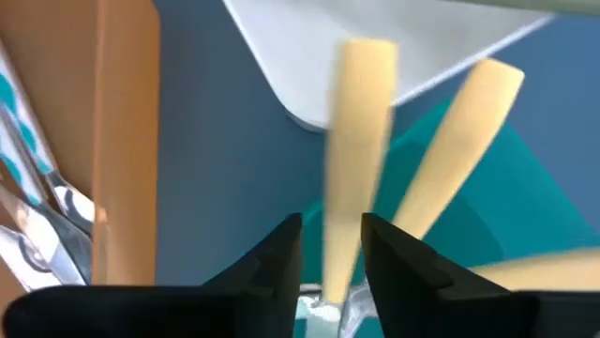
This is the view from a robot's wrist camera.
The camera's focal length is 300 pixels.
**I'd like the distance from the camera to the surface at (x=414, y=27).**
6.6 inches

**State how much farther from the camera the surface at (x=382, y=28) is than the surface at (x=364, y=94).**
2.9 inches

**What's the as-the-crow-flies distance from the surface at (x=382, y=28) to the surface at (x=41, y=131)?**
8.4 inches

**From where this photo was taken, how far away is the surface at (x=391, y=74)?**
4.1 inches

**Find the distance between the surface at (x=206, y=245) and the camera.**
7.4 inches

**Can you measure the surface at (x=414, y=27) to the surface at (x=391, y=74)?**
3.4 inches

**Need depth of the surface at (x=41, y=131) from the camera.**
7.1 inches

